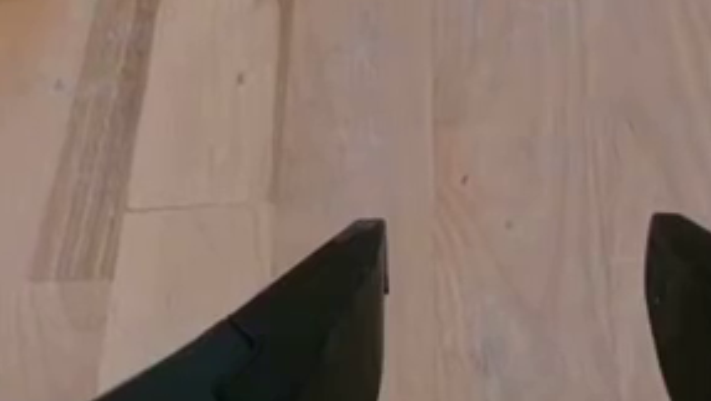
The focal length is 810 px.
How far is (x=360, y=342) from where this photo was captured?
0.289ft

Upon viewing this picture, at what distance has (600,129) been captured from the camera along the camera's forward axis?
22.7 cm

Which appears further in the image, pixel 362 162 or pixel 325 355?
pixel 362 162

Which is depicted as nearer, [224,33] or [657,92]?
[657,92]

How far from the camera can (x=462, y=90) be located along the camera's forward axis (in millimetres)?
241

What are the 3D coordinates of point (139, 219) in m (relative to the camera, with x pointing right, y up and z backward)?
(-0.063, -0.005, -0.248)

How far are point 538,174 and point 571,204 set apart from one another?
0.013 meters

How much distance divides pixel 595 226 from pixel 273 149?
0.098 metres

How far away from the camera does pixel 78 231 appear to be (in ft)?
0.824

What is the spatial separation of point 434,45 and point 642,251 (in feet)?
0.291

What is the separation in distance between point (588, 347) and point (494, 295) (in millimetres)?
28

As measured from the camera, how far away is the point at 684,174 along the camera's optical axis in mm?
217

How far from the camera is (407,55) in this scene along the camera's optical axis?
0.249m

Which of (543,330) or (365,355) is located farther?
(543,330)

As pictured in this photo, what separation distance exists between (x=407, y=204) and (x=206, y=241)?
0.195ft

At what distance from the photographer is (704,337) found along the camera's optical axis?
8.6 cm

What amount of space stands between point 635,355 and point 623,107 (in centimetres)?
7.1

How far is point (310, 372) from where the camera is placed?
0.069m

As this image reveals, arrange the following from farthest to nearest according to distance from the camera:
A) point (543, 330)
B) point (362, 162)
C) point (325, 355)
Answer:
1. point (362, 162)
2. point (543, 330)
3. point (325, 355)

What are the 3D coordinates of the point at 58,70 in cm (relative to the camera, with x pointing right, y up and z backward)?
(-9.8, 4.4, -27.5)

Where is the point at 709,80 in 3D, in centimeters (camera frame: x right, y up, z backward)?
(10.4, 3.5, -22.4)

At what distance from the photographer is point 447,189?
0.756ft

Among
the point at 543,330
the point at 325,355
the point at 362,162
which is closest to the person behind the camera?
the point at 325,355
